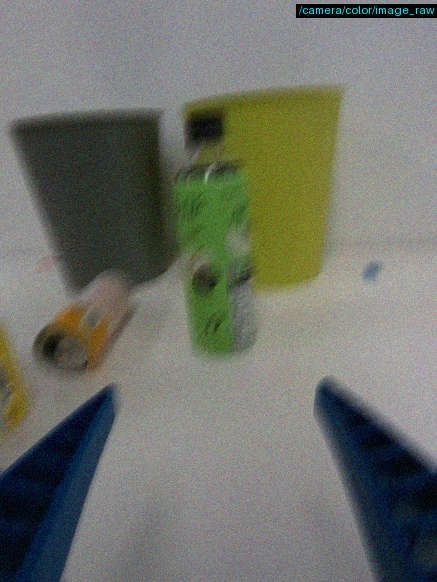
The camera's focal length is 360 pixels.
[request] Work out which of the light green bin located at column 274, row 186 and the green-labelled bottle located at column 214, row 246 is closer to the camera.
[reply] The green-labelled bottle
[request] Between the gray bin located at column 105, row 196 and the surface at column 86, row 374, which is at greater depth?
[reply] The gray bin located at column 105, row 196
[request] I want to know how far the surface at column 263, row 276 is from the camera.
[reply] 46.0 cm
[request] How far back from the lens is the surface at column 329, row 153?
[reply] 42.0 cm
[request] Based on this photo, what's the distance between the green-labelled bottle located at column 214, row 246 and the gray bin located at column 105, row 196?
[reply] 22.5 cm
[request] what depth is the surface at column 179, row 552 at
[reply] 18.0 cm
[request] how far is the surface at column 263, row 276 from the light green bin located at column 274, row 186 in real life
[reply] 11.4 cm
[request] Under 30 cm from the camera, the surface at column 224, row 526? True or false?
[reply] True
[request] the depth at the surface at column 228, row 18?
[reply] 49.2 cm
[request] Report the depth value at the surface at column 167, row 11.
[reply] 50.0 cm
